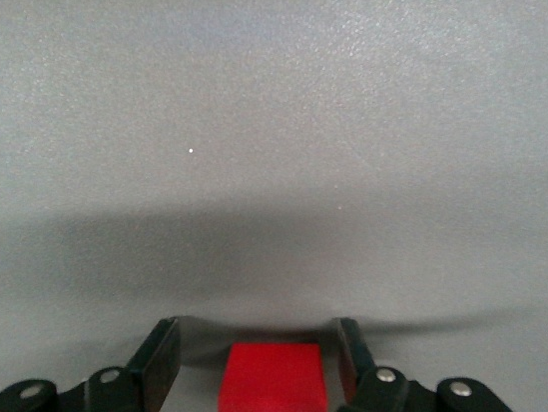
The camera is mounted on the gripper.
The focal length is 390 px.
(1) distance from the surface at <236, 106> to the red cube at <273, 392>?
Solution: The Euclidean distance from the surface at <236, 106> to the red cube at <273, 392> measures 9.9 cm.
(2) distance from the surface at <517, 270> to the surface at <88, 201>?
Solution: The Euclidean distance from the surface at <517, 270> to the surface at <88, 201> measures 17.0 cm.
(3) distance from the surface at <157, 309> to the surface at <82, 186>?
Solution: The Euclidean distance from the surface at <157, 309> to the surface at <82, 186> measures 5.6 cm.
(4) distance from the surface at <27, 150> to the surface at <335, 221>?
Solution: The Euclidean distance from the surface at <27, 150> to the surface at <335, 221> measures 12.0 cm.
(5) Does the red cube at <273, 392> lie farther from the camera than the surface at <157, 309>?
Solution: nope
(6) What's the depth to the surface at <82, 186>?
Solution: The estimated depth of the surface at <82, 186> from the camera is 14.7 cm.
